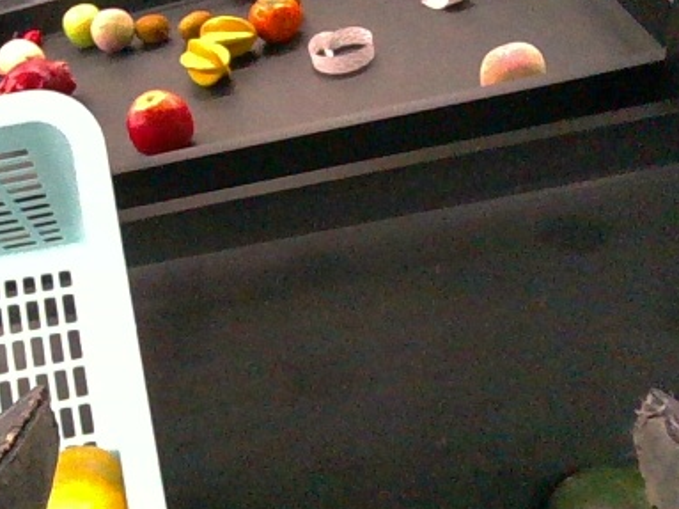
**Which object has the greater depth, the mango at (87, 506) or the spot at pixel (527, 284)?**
the spot at pixel (527, 284)

